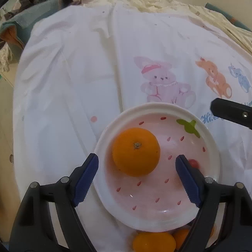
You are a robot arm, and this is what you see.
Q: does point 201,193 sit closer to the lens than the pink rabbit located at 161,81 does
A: yes
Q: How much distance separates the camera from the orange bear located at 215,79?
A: 0.232m
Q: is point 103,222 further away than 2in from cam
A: yes
